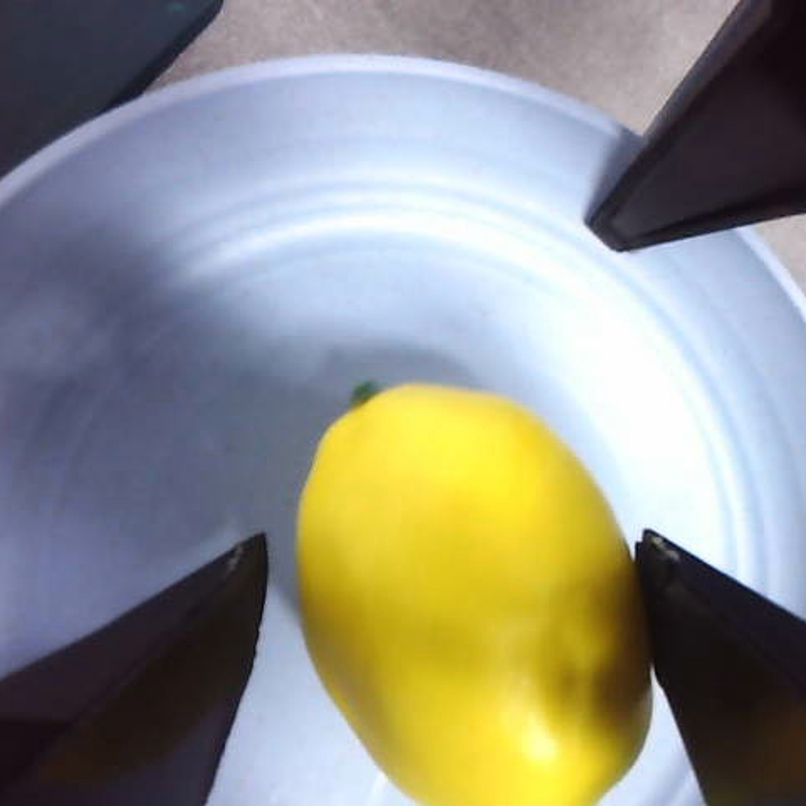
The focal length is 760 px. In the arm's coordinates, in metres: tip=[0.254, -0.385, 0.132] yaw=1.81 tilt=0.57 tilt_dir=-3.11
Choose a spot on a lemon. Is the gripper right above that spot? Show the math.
Lemon: pixel (477, 637)
Going straight down, the gripper lands at: (454, 558)
Offset right in the image ≈ 0.002 m
Offset up in the image ≈ -0.011 m
Image right, in the arm's axes = (cos(yaw), sin(yaw)) = (cos(1.81), sin(1.81)) = (-0.237, 0.972)
Image up, in the arm's axes = (-sin(yaw), cos(yaw)) = (-0.972, -0.237)
Move = offset right * image right + offset up * image up = 0.002 * (-0.237, 0.972) + (-0.011) * (-0.972, -0.237) = (0.010, 0.005) m
Goal = tip + move = (0.254, -0.385) + (0.010, 0.005) = (0.264, -0.380) m
Distance to move = sqrt(0.010^2 + 0.005^2) = 0.011 m
Lined up (within 0.02 m)? 0.011 < 0.02, so yes
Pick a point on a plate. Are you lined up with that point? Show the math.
Plate: pixel (145, 323)
Going straight down, the gripper lands at: (454, 558)
Offset right in the image ≈ -0.067 m
Offset up in the image ≈ 0.055 m
Image right, in the arm's axes = (cos(yaw), sin(yaw)) = (cos(1.81), sin(1.81)) = (-0.237, 0.972)
Image up, in the arm's axes = (-sin(yaw), cos(yaw)) = (-0.972, -0.237)
Move = offset right * image right + offset up * image up = -0.067 * (-0.237, 0.972) + 0.055 * (-0.972, -0.237) = (-0.038, -0.078) m
Goal = tip + move = (0.254, -0.385) + (-0.038, -0.078) = (0.216, -0.463) m
Distance to move = sqrt((-0.038)^2 + (-0.078)^2) = 0.087 m
Lined up (within 0.02 m)? 0.087 >= 0.02, so no
